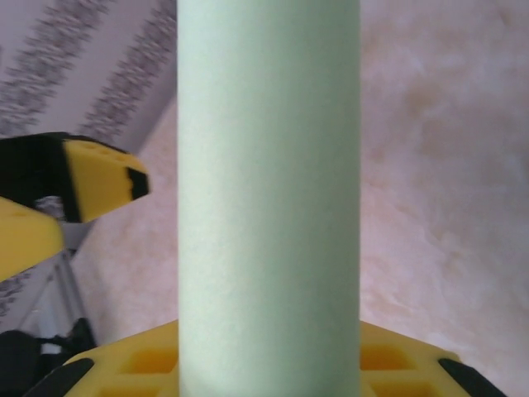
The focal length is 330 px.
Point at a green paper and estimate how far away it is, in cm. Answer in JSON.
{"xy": [269, 80], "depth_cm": 5.4}
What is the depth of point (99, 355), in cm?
6.6
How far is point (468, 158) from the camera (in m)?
0.273
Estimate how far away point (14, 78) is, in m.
0.535
